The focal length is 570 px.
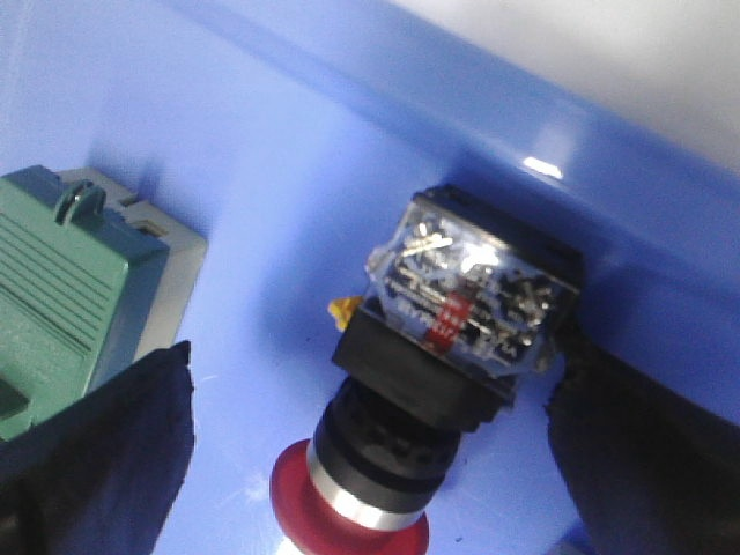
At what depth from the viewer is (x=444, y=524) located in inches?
5.82

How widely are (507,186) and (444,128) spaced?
0.097 feet

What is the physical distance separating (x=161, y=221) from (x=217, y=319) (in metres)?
0.031

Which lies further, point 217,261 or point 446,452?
point 217,261

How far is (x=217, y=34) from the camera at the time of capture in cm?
14.2

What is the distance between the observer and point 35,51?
0.168m

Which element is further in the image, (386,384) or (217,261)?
(217,261)

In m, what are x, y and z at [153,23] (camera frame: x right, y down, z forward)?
(-0.057, -0.060, 0.150)

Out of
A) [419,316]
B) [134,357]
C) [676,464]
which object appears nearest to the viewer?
[676,464]

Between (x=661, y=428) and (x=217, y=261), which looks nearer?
(x=661, y=428)

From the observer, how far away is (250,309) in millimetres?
157

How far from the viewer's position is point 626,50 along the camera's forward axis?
11.4cm

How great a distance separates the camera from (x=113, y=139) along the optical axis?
16.2 cm

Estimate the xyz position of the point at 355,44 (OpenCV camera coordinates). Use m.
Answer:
(-0.003, -0.037, 0.103)

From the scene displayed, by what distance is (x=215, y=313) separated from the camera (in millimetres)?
162

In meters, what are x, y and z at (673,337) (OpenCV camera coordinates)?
(0.063, 0.018, 0.118)

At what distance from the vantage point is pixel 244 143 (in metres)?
0.147

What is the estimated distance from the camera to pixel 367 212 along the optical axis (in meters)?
0.138

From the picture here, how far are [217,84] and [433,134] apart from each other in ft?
0.223

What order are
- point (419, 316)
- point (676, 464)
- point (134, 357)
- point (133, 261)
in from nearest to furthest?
point (676, 464)
point (419, 316)
point (133, 261)
point (134, 357)

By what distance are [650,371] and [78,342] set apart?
5.24 inches

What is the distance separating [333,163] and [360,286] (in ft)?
0.102
